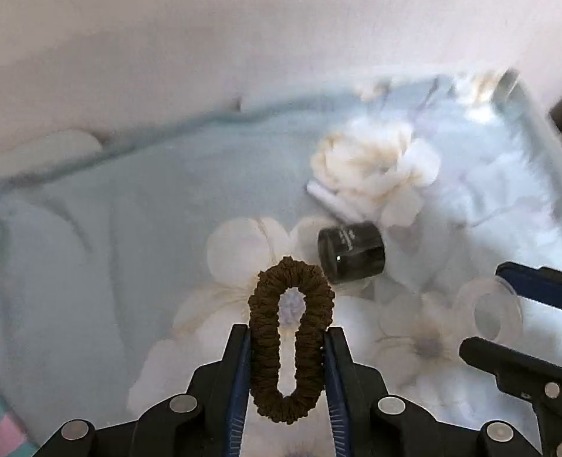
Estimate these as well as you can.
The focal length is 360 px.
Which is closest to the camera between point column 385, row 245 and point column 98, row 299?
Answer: point column 98, row 299
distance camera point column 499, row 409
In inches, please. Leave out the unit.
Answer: 7.6
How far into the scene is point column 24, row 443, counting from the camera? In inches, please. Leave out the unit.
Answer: 5.8
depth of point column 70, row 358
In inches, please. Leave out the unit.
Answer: 7.1
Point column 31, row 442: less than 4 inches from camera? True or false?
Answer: False.
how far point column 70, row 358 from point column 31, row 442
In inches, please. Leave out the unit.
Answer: 2.5
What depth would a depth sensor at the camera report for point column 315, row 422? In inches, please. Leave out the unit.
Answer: 6.9
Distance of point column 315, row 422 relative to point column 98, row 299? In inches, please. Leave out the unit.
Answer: 5.7
